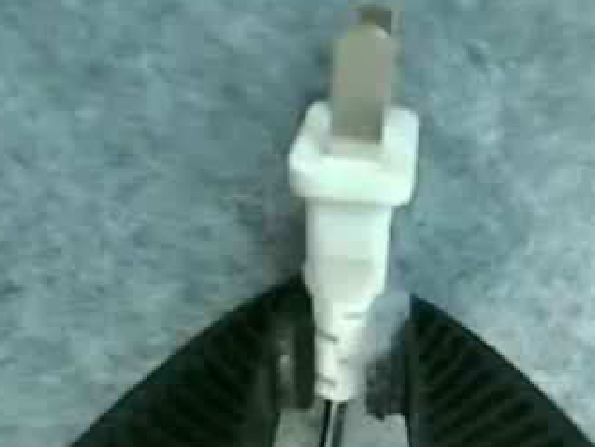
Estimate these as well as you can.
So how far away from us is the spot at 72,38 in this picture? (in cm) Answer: The camera is 9.7 centimetres from the spot at 72,38.
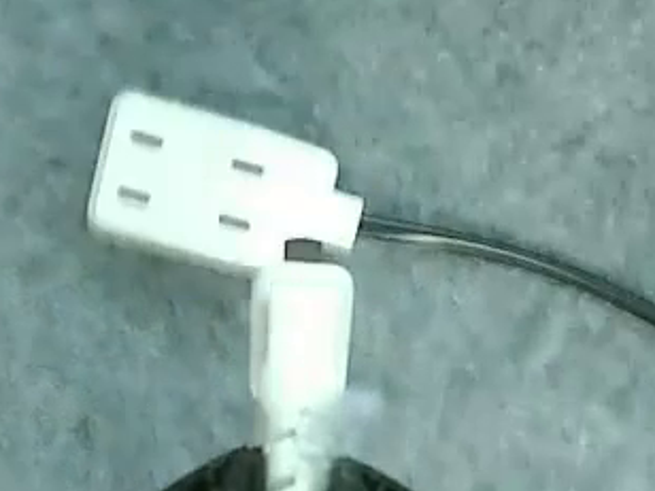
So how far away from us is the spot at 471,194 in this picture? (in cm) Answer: The camera is 21.7 centimetres from the spot at 471,194.
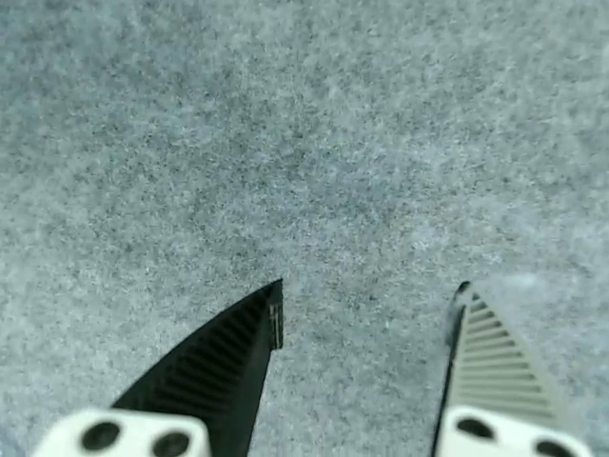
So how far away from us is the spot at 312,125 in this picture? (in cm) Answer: The camera is 14.0 centimetres from the spot at 312,125.
